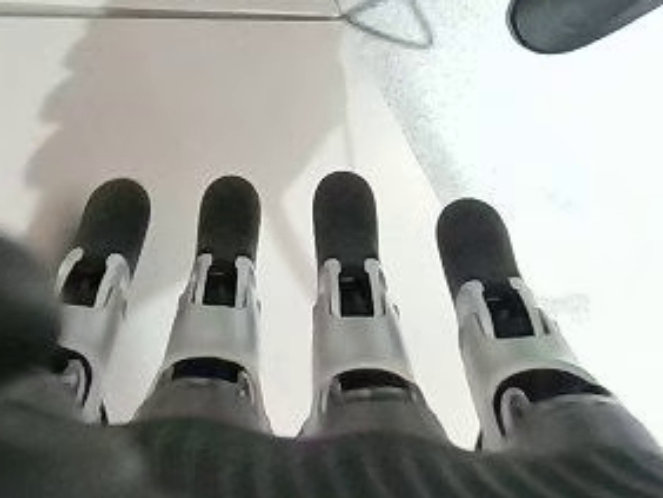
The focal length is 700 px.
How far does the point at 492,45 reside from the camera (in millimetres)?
520

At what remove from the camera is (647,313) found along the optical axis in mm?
549

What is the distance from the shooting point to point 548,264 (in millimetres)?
553

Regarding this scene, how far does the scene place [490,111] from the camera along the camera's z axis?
1.744 ft

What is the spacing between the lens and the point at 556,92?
520 mm

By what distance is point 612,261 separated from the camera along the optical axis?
542 mm

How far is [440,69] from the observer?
0.529 m

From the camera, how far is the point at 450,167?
0.548m
